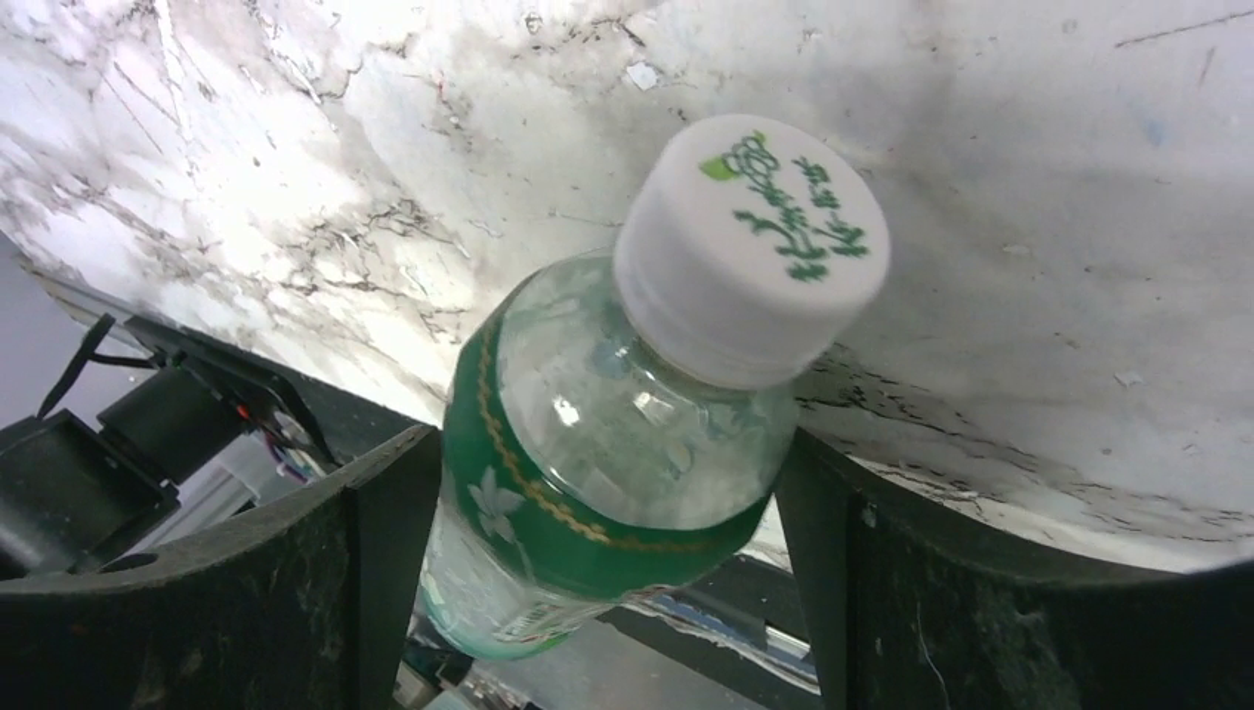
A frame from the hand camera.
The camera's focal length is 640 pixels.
> Given a 2in finger opening, is the white cap at pixel <750, 250> narrow enough? Format: JSON
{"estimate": true}
> Which direction on screen, down or up, brings the white cap at pixel <750, 250> to the green-label bottle? Format: JSON
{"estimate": "down"}
